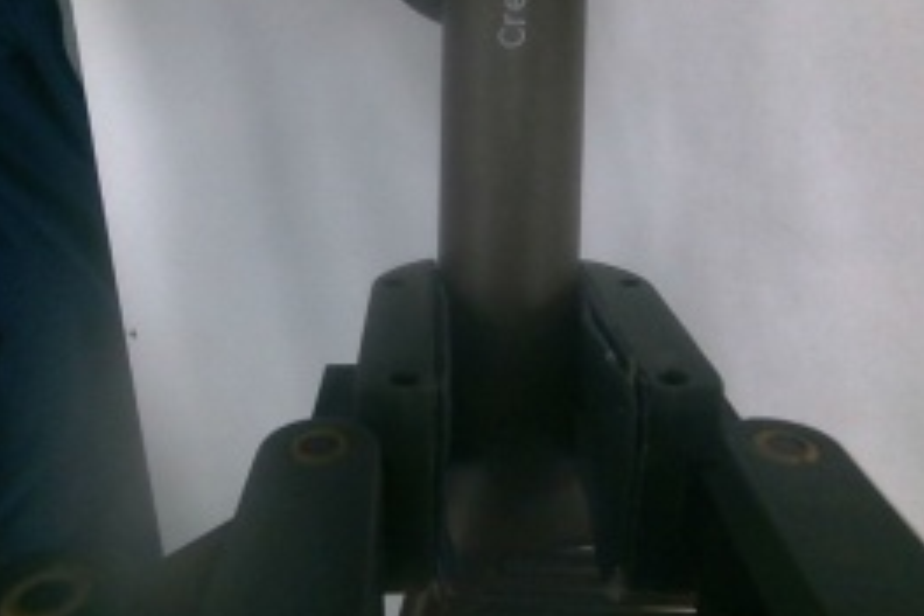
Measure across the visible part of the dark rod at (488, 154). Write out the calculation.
Real span ≈ 1.5 cm
Endpoints: (441, 153), (577, 157)
Apparent span = √((577 - 441)² + (157 - 153)²) = 136 px
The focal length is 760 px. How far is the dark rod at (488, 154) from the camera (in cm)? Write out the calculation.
Distance = focal length · real span / apparent span = 760 · 1.5 / 136 = 8.4 cm
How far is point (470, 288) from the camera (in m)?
0.086
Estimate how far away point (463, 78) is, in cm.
8.2
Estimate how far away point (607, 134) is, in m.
0.143
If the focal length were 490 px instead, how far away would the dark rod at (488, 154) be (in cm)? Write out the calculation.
Distance = focal length · real span / apparent span = 490 · 1.5 / 136 = 5.4 cm
